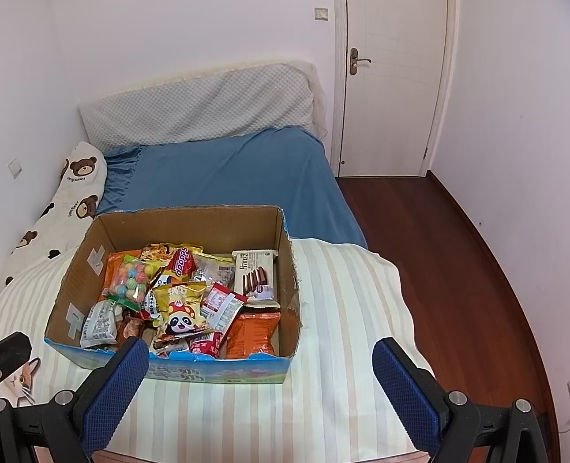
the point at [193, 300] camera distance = 0.362 meters.
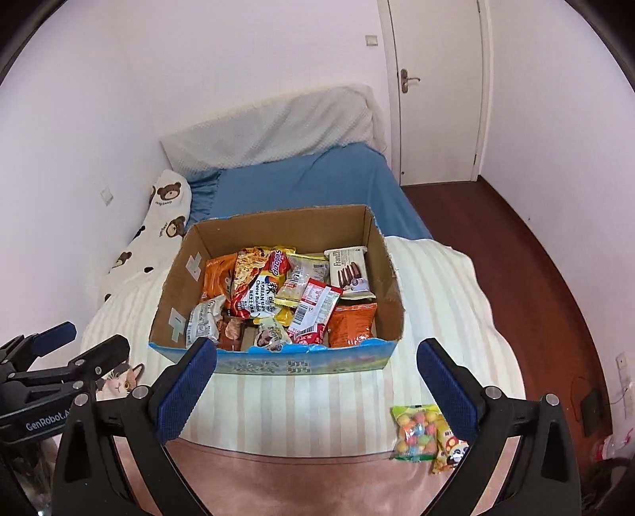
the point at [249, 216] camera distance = 0.414 meters.
